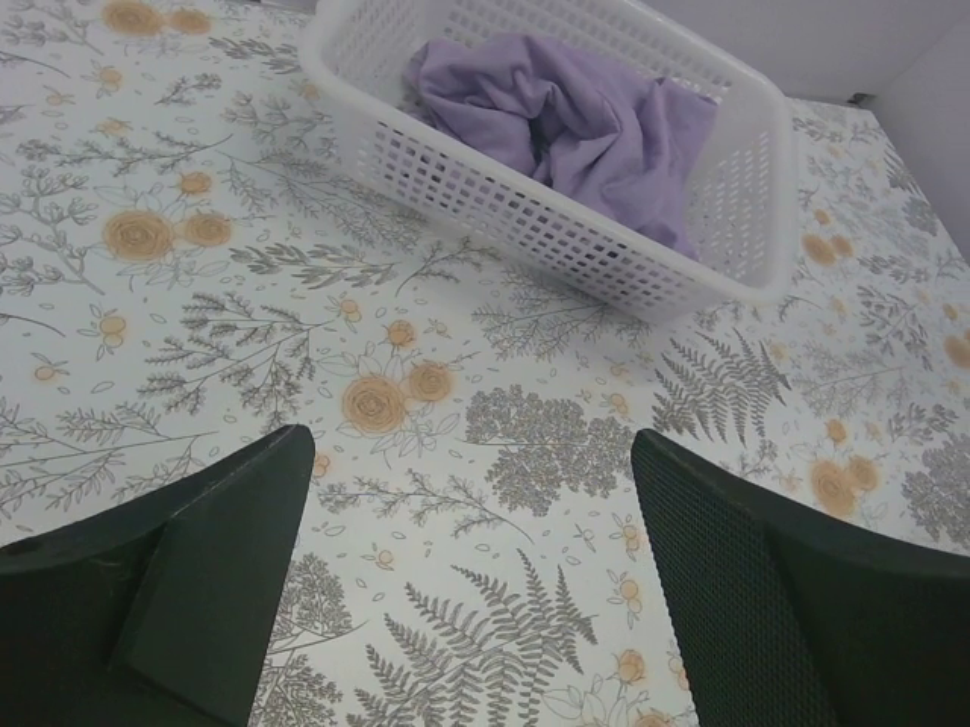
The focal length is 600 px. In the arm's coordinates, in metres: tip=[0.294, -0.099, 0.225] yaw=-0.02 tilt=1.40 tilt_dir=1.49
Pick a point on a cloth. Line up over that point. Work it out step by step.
Cloth: at (611, 137)
Going straight down, the gripper lands at: (339, 579)
Gap right in the picture ≈ 0.142 m
Gap up in the picture ≈ 0.292 m
Picture right, in the arm's axes = (cos(yaw), sin(yaw)) = (cos(-0.02), sin(-0.02)) = (1.000, -0.020)
Picture up, in the arm's axes = (-sin(yaw), cos(yaw)) = (0.020, 1.000)
Move = gap right × picture right + gap up × picture up = 0.142 × (1.000, -0.020) + 0.292 × (0.020, 1.000) = (0.148, 0.289) m
Target = tip + move = (0.294, -0.099) + (0.148, 0.289) = (0.442, 0.190) m
Distance to move = √(0.148² + 0.289²) = 0.325 m
Already lined up (within 0.02 m)? 0.325 ≥ 0.02, so no
